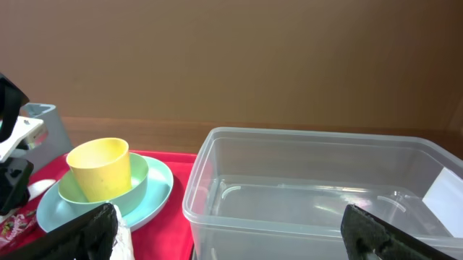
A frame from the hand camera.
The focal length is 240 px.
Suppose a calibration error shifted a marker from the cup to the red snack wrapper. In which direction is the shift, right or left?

Left.

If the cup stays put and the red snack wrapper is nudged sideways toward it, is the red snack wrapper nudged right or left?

Right.

